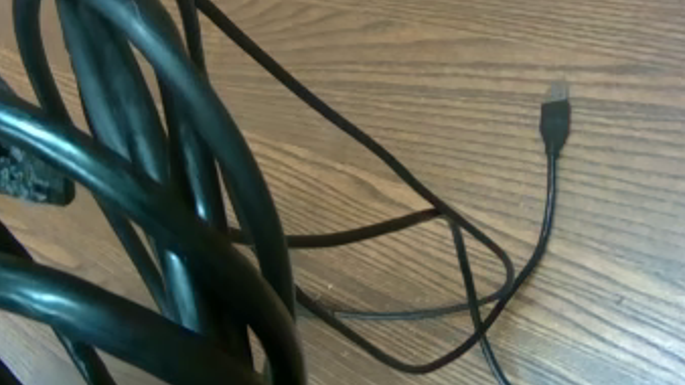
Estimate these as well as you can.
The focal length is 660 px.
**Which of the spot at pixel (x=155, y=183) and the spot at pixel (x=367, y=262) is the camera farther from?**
the spot at pixel (x=367, y=262)

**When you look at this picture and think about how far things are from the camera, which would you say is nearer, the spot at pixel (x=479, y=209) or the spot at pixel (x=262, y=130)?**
the spot at pixel (x=479, y=209)

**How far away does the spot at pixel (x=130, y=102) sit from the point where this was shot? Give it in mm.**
76 millimetres

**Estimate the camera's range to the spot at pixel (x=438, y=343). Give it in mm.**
414 millimetres

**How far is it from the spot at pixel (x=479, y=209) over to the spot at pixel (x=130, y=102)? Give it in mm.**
374 millimetres

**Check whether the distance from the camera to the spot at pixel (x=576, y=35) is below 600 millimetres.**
yes

